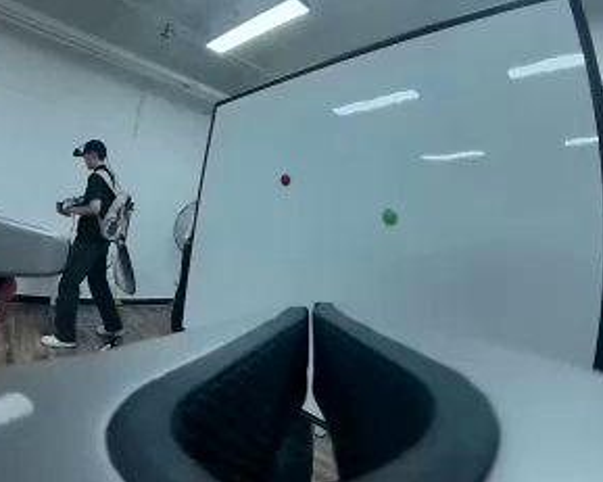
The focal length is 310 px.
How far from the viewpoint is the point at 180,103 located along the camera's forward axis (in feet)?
11.397

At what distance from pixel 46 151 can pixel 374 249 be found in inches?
133.46

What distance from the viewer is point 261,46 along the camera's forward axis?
342.5cm

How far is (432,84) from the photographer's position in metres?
0.527

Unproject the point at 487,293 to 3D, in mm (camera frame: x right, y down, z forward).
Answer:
(294, 96, 479)

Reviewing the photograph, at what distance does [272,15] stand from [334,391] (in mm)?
2519

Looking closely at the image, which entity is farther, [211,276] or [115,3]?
[115,3]

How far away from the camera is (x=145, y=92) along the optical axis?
10.332ft

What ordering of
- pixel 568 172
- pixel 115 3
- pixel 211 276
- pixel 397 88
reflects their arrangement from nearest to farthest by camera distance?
1. pixel 568 172
2. pixel 397 88
3. pixel 211 276
4. pixel 115 3

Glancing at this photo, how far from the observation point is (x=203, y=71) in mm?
3373

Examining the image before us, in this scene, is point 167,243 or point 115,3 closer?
point 115,3

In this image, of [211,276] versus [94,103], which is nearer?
[211,276]

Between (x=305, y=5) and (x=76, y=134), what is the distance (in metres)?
2.638

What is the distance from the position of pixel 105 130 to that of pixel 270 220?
10.194ft

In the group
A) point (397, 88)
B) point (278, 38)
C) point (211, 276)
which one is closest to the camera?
point (397, 88)

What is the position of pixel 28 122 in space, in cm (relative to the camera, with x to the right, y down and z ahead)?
(-269.5, -96.9, 237.0)

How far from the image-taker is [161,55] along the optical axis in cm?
296.7

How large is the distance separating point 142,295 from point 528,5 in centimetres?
401.4

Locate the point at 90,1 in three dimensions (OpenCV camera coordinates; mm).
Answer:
(-2165, -2213, 2171)

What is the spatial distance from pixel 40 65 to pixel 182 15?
1.732 metres

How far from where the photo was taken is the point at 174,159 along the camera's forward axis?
3.558 meters

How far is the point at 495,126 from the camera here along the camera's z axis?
455mm

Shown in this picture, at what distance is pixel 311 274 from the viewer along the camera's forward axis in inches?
28.86
